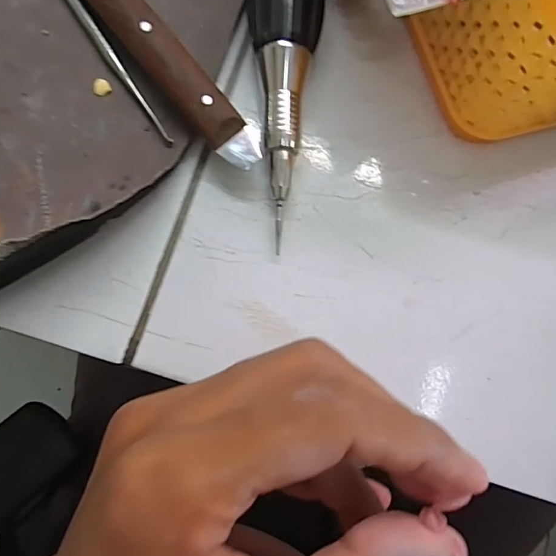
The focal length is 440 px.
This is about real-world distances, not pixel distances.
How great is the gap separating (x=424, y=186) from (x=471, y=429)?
8.8 centimetres

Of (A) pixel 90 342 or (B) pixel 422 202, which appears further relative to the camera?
(B) pixel 422 202

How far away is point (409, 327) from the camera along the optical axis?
15.6cm

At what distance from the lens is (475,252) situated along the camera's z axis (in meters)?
0.16

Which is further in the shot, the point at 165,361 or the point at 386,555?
the point at 165,361

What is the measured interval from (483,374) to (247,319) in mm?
85

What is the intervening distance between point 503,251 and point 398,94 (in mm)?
72

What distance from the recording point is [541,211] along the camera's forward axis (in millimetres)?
169

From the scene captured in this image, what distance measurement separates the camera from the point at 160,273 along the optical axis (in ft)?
0.49

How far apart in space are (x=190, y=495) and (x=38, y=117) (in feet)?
0.45

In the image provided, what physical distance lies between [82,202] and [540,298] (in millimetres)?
165

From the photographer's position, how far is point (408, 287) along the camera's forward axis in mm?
159

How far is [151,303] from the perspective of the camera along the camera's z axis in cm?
14.9

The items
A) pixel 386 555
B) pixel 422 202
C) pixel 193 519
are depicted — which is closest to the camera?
pixel 193 519

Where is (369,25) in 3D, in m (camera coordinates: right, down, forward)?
(0.036, -0.101, 0.175)

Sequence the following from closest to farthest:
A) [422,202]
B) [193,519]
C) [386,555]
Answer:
[193,519] → [386,555] → [422,202]

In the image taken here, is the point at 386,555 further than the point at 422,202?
No

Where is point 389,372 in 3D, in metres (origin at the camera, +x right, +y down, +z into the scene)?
(0.038, 0.033, 0.152)

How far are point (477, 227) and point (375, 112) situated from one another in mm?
58

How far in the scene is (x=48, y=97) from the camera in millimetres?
153

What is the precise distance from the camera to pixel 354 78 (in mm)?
170

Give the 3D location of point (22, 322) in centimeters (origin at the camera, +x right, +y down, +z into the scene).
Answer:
(-8.4, 1.5, 14.1)

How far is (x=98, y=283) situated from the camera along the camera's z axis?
0.15 meters
